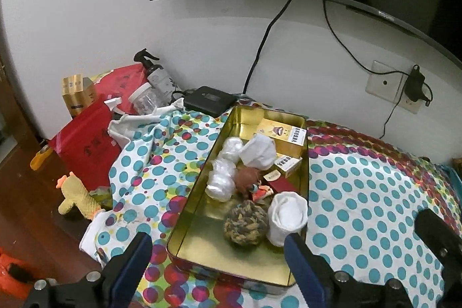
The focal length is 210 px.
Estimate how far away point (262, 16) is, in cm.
34.6
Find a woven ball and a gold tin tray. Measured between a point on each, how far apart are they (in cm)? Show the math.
Woven ball: pixel (247, 221), depth ≈ 23.5 cm
Gold tin tray: pixel (199, 249), depth ≈ 26.5 cm
Difference in the image plane ≈ 7.5 cm
Depth difference = 26.5 - 23.5 = 3.0 cm
Distance = √(difference in the image plane² + depth difference²) = √(7.5² + 3.0²) = 8.1 cm
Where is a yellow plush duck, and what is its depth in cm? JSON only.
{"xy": [75, 193], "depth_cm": 45.1}
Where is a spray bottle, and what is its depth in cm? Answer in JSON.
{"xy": [158, 77], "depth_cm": 49.4}
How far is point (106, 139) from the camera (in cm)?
41.3
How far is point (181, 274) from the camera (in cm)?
24.5
